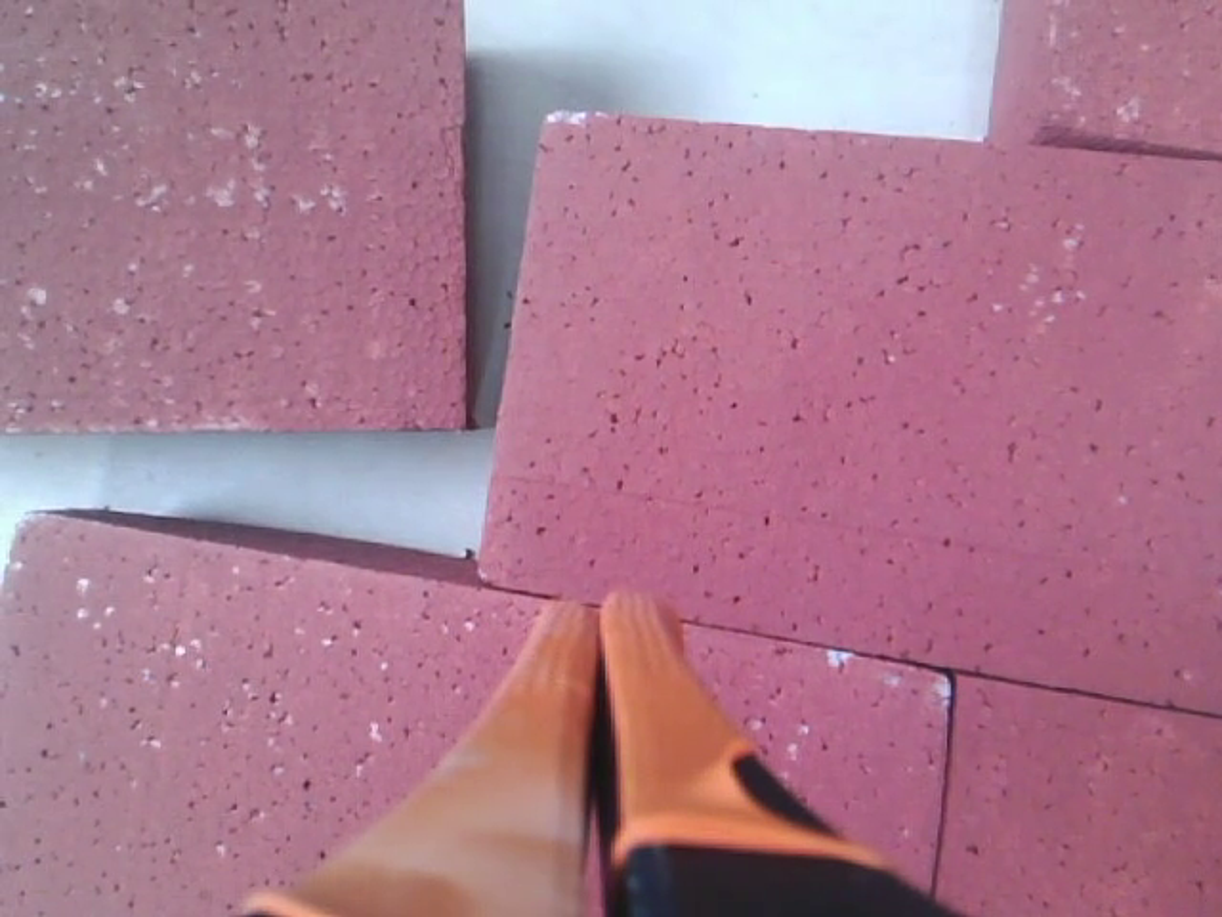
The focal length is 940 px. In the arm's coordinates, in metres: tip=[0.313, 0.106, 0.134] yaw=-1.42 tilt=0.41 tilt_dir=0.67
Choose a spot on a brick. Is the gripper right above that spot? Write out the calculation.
Brick: at (871, 396)
Where the gripper would land: (688, 557)
Error right in the image ~ 0.040 m
Error up in the image ~ 0.037 m
Image right, in the arm's axes = (cos(yaw), sin(yaw)) = (cos(-1.42), sin(-1.42)) = (0.150, -0.989)
Image up, in the arm's axes = (-sin(yaw), cos(yaw)) = (0.989, 0.150)
Move = error right * image right + error up * image up = 0.040 * (0.150, -0.989) + 0.037 * (0.989, 0.150) = (0.043, -0.034) m
New position = tip + move = (0.313, 0.106) + (0.043, -0.034) = (0.356, 0.072) m
Length of the move = sqrt(0.043**2 + (-0.034)**2) = 0.055 m
Lined up (within 0.02 m)? 0.055 >= 0.02, so no
